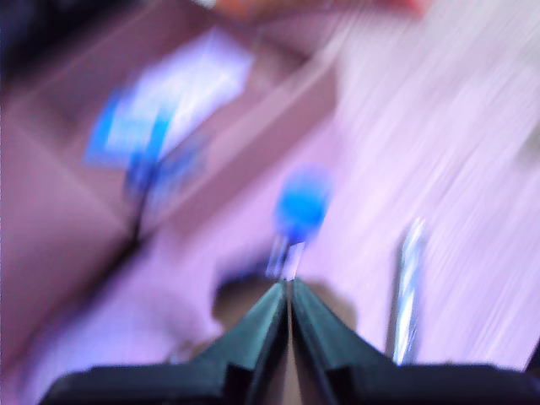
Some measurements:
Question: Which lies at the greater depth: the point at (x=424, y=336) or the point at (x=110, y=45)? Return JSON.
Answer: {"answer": "point at (x=110, y=45)"}

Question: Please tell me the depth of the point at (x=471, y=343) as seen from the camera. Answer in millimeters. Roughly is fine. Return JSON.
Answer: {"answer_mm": 238}

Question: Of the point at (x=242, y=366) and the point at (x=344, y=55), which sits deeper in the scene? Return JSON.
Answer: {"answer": "point at (x=344, y=55)"}

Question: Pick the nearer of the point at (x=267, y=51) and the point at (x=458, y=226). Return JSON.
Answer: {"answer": "point at (x=458, y=226)"}

